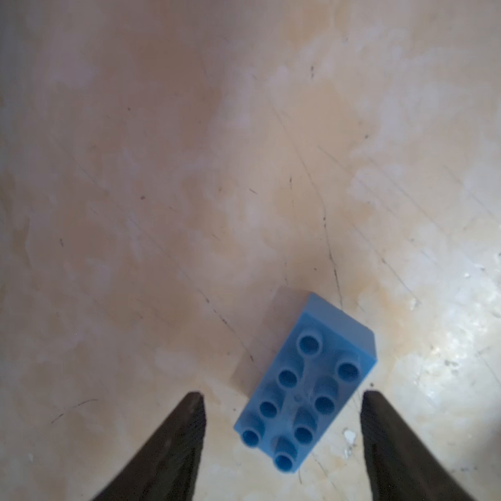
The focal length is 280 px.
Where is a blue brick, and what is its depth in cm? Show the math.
Location: (305, 381)
Opposite edges: (264, 452), (350, 317)
Size in pixels = sqrt((350 - 264)**2 + (452 - 317)**2) = 160 px
True size ~ 6.7 cm
Depth = focal length * true size / size in pixels = 280 * 6.7 / 160 = 11.7 cm
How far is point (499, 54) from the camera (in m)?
0.091
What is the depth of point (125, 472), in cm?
6.3
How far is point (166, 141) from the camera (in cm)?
12.5
